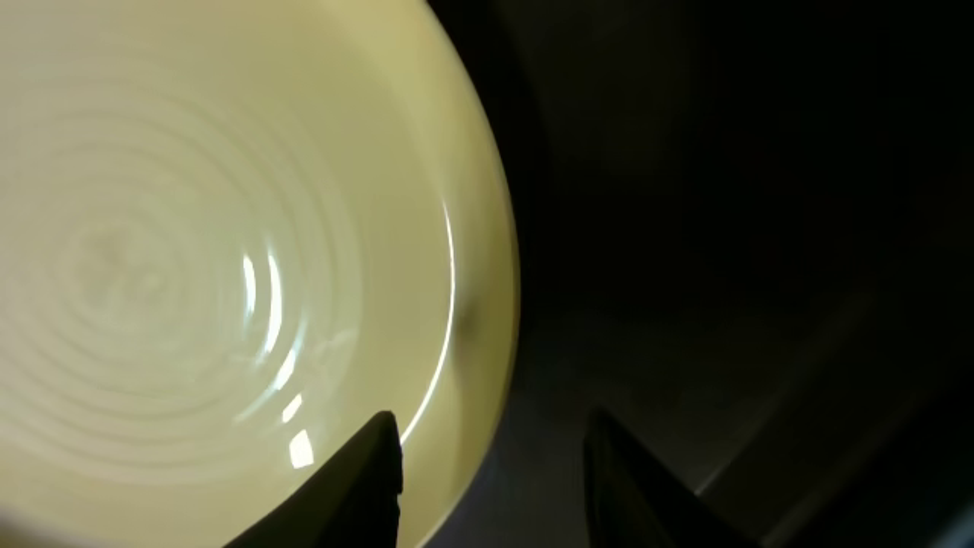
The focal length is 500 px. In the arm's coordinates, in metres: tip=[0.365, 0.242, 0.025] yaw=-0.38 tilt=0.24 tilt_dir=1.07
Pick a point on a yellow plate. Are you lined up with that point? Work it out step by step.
Yellow plate: at (259, 279)
Going straight down, the gripper lands at: (479, 388)
Gap right in the image ≈ -0.053 m
Gap up in the image ≈ 0.027 m
Image right, in the arm's axes = (cos(yaw), sin(yaw)) = (cos(-0.38), sin(-0.38)) = (0.929, -0.371)
Image up, in the arm's axes = (-sin(yaw), cos(yaw)) = (0.371, 0.929)
Move = gap right × image right + gap up × image up = -0.053 × (0.929, -0.371) + 0.027 × (0.371, 0.929) = (-0.039, 0.045) m
Goal = tip + move = (0.365, 0.242) + (-0.039, 0.045) = (0.326, 0.287) m
Length of the move = √((-0.039)² + 0.045²) = 0.060 m
Lined up (within 0.02 m)? 0.060 ≥ 0.02, so no
